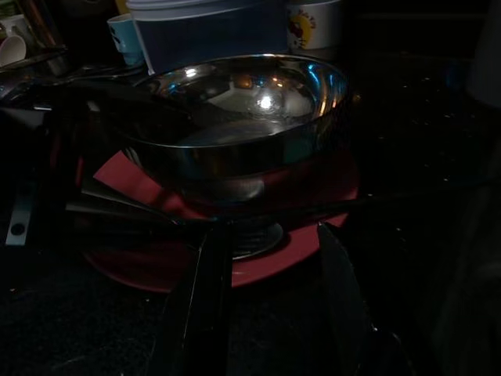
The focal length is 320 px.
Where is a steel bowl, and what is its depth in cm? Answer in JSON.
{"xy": [263, 113], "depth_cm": 27.7}
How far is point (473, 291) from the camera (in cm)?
17.3
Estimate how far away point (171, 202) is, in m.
0.25
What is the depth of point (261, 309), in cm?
17.4
